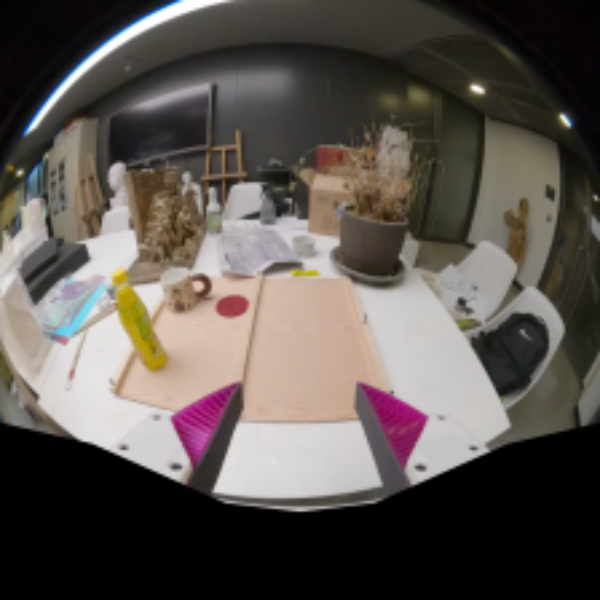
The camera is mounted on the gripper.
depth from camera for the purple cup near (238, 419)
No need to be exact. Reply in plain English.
There isn't a purple cup in this view.
i need the depth for the small cup near (183, 285)
No need to be exact. Reply in plain English.
About 539 mm from the camera.
depth from camera for the potted dry plant near (376, 226)
No need to be exact. Reply in plain English.
Roughly 627 mm.
